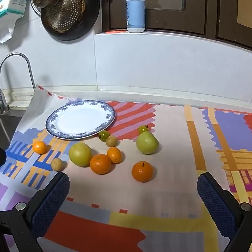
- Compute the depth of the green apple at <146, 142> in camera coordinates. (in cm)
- roughly 32.6cm
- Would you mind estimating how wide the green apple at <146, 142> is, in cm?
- roughly 4.5cm
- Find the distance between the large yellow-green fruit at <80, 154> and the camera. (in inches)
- roughly 11.6in
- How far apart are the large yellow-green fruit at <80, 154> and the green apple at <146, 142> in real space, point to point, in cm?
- roughly 13.9cm
